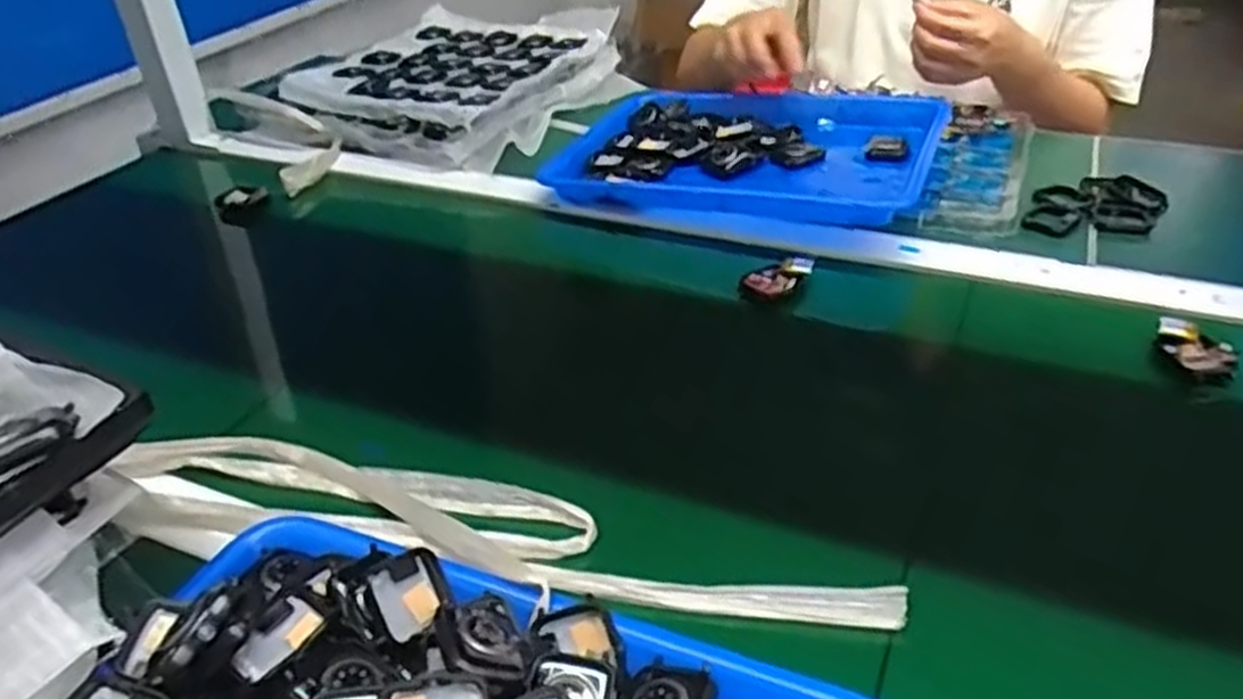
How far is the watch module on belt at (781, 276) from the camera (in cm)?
68.0
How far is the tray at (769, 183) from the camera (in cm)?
83.6
